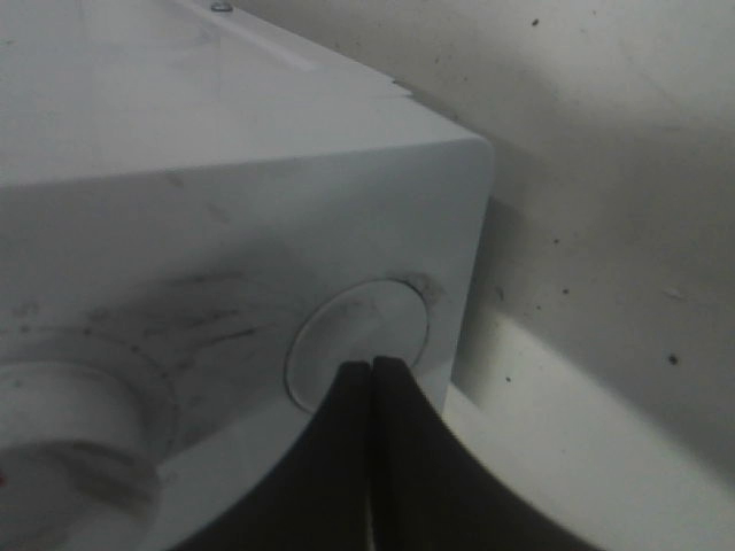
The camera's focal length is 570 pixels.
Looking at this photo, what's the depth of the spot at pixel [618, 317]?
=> 11.5 centimeters
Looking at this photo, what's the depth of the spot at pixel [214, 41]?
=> 18.5 centimeters
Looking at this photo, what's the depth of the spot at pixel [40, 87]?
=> 11.6 centimeters
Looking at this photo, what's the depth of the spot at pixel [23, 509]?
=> 8.4 centimeters
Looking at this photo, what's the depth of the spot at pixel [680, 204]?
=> 9.9 centimeters
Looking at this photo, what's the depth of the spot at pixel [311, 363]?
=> 12.0 centimeters
